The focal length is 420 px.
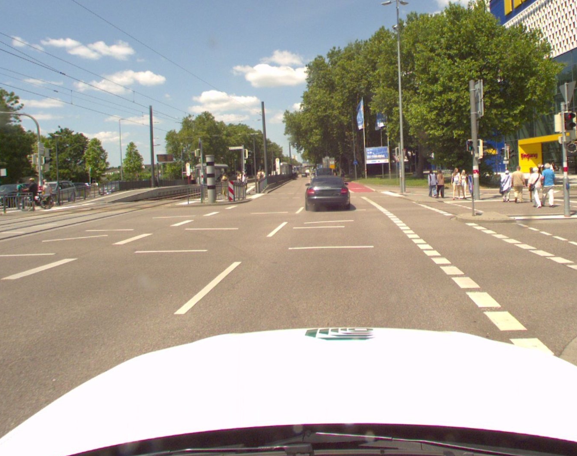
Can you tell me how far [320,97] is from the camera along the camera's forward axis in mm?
54319

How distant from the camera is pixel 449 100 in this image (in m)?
34.8

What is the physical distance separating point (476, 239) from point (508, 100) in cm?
3130

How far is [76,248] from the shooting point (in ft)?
31.1

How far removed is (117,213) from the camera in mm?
18905

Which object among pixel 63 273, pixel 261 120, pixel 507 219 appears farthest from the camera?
pixel 261 120

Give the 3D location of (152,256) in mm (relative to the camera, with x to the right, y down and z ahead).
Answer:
(-2507, 487, 8372)

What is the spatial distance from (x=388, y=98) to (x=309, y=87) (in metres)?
19.7

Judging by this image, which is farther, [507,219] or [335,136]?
[335,136]

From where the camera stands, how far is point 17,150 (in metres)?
68.9

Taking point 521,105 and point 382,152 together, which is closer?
point 521,105

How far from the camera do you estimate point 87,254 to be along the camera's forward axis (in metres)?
8.86

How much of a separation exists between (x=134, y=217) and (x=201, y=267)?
10778 mm

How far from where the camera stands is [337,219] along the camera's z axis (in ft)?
44.0

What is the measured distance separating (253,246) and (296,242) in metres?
0.96

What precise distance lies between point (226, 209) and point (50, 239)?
323 inches

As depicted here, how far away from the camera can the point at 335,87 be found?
59641 mm

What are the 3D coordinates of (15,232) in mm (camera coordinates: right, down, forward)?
(-7943, 44, 13411)

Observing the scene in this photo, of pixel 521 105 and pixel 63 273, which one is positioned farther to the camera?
pixel 521 105

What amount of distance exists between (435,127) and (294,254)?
32.3 metres

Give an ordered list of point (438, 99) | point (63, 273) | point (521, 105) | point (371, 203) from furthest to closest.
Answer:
point (438, 99), point (521, 105), point (371, 203), point (63, 273)

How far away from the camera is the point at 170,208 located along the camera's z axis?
20.4m

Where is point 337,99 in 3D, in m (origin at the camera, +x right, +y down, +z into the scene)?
(6.97, -17.85, 56.44)
